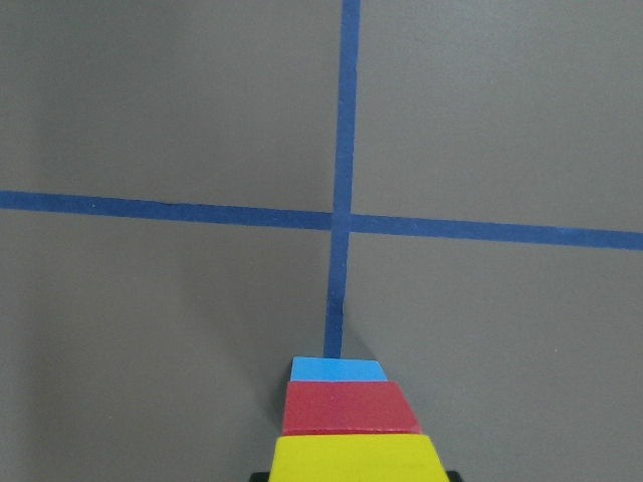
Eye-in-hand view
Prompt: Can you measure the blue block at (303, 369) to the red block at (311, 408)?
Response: roughly 6.3 cm

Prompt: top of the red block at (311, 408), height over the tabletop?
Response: roughly 9.8 cm

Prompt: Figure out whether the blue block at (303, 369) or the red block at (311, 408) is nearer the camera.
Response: the red block

